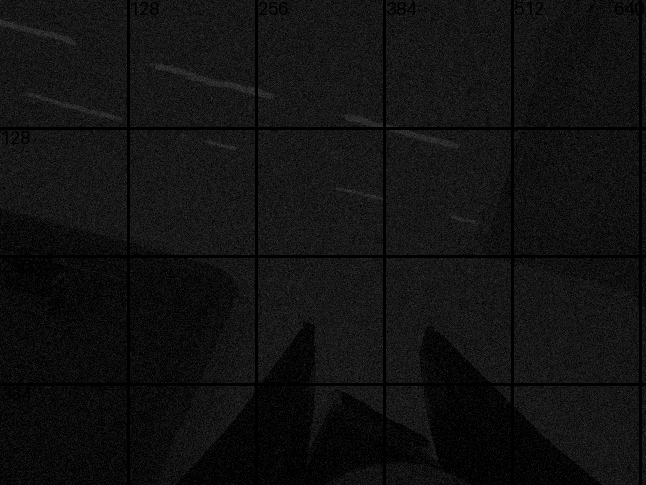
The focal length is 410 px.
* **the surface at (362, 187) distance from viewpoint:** 61.2 cm
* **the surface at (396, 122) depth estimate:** 59.4 cm
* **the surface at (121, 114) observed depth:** 58.0 cm
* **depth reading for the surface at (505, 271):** 59.9 cm
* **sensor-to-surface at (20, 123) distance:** 58.1 cm
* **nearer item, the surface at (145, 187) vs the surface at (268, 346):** the surface at (268, 346)
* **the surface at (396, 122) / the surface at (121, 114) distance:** 39.7 cm
